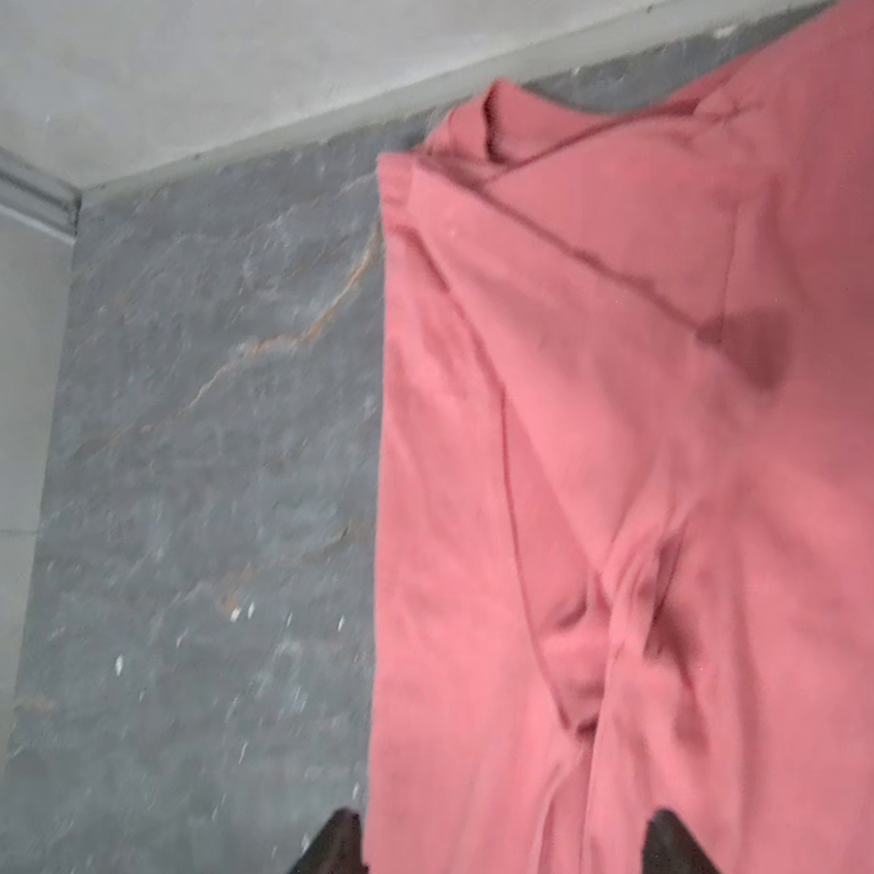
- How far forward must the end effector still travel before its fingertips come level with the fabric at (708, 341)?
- about 6.4 inches
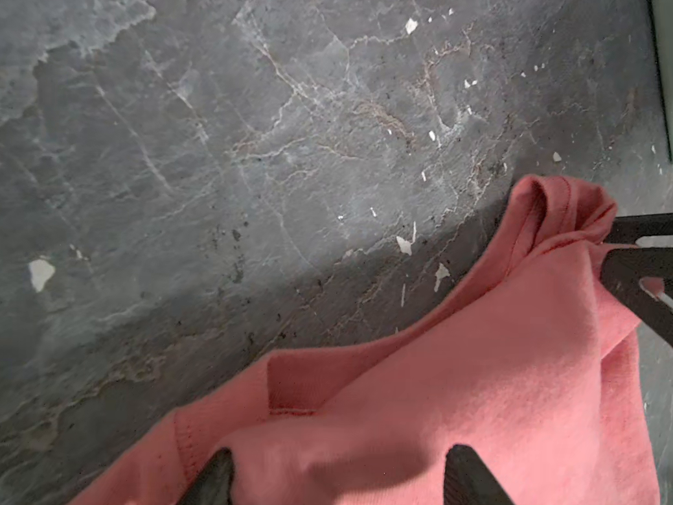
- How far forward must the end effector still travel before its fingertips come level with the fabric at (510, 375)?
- about 1.6 inches
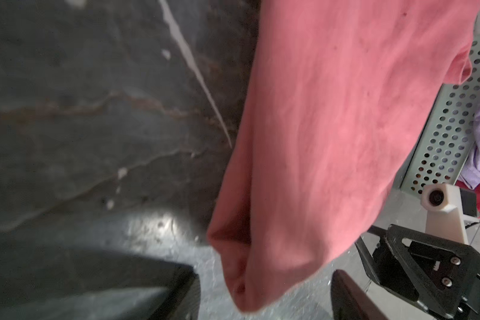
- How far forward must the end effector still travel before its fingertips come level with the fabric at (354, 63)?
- about 1.5 inches
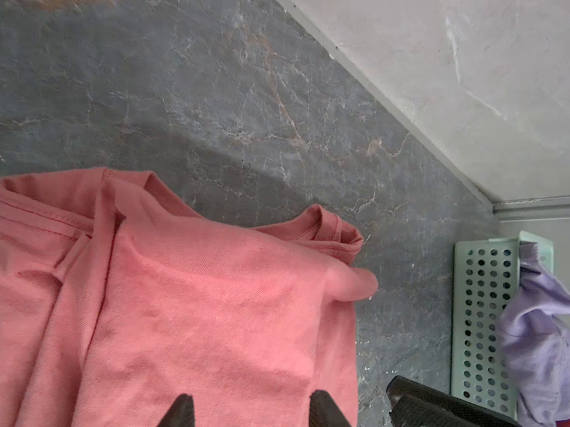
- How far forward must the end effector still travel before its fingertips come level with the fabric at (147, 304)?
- about 2.5 inches
